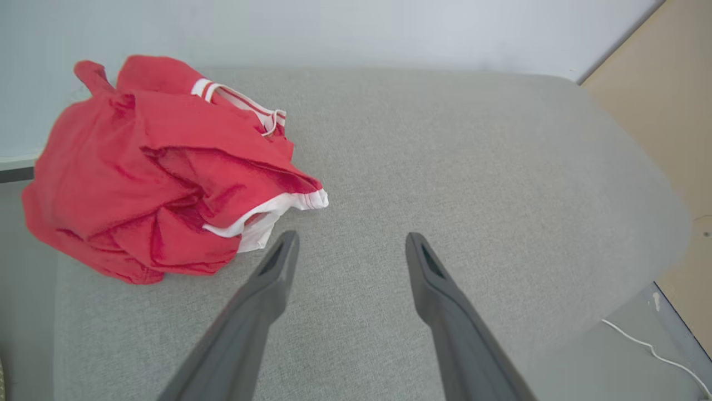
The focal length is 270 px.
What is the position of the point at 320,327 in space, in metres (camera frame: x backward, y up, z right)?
(-0.234, -0.090, -0.028)

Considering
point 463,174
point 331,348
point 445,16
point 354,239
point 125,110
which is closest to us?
point 125,110

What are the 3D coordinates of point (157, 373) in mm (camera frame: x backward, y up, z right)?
(-209, -119, -154)

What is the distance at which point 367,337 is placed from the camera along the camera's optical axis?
0.237 meters

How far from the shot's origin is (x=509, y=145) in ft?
1.274

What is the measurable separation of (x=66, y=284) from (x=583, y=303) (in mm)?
497

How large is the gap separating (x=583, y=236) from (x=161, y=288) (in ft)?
1.561

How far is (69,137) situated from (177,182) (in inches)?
3.23

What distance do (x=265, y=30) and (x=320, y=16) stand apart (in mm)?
96

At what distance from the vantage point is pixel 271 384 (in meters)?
0.212

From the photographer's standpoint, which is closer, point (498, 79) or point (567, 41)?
point (498, 79)

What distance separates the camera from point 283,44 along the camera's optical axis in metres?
0.478

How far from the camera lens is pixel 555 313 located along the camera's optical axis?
0.917 feet

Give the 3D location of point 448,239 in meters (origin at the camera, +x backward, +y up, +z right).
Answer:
(-0.294, -0.018, 0.104)

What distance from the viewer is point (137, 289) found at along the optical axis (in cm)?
23.2

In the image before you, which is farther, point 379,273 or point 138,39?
point 138,39

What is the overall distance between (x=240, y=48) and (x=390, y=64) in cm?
29.5

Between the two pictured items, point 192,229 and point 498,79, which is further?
point 498,79

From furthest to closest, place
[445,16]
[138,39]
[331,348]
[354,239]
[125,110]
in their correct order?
[445,16]
[138,39]
[354,239]
[331,348]
[125,110]

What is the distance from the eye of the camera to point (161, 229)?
0.185 metres

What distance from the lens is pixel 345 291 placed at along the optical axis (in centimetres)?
25.1

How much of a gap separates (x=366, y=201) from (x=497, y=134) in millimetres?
245

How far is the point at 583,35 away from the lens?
61.8cm
